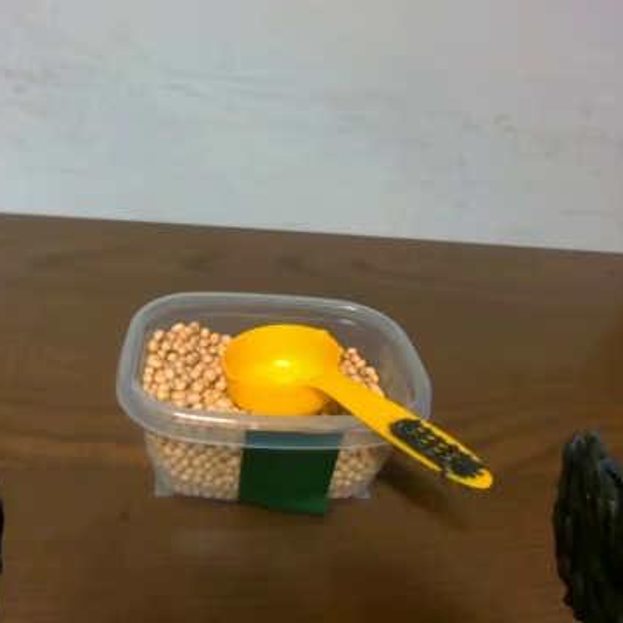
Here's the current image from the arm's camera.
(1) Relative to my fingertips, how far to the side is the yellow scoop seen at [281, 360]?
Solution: right: 0.9 cm
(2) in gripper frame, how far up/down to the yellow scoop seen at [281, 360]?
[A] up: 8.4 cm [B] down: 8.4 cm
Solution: B
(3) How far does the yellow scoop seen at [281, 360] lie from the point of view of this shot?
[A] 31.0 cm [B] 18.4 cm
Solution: A
